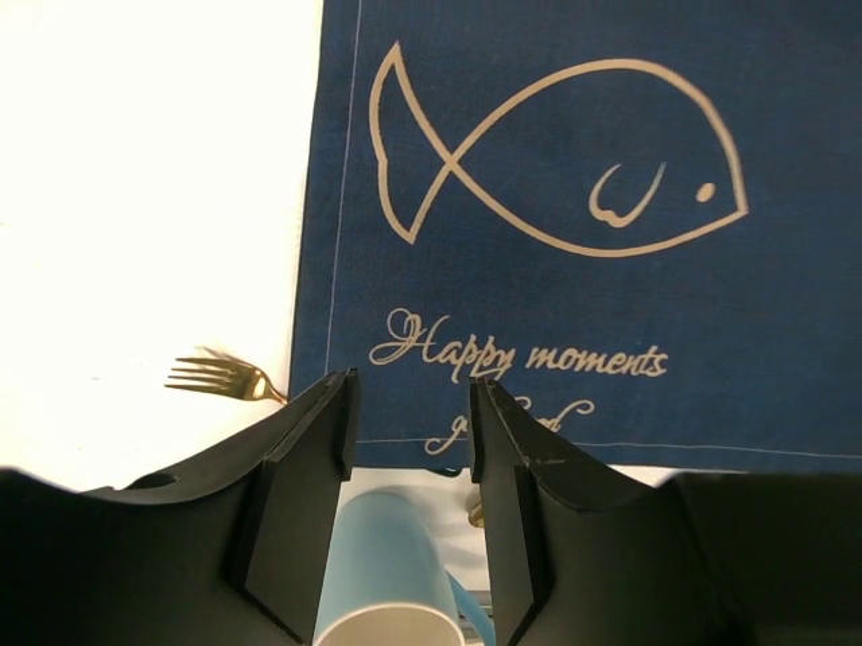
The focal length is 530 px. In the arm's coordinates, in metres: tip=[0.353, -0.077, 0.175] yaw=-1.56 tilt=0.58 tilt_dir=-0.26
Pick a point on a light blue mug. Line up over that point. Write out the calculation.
Light blue mug: pixel (391, 592)
Spot straight below the gripper: (373, 266)
Error right in the image ≈ -0.002 m
Error up in the image ≈ -0.150 m
Image right, in the arm's axes = (cos(yaw), sin(yaw)) = (cos(-1.56), sin(-1.56)) = (0.011, -1.000)
Image up, in the arm's axes = (-sin(yaw), cos(yaw)) = (1.000, 0.011)
Move = error right · image right + error up · image up = -0.002 · (0.011, -1.000) + (-0.150) · (1.000, 0.011) = (-0.150, 0.000) m
Goal = tip + move = (0.353, -0.077) + (-0.150, 0.000) = (0.203, -0.077) m
Distance to move = √((-0.150)² + 0.000²) = 0.150 m
Lined up before the move (within 0.02 m)? 0.150 ≥ 0.02, so no
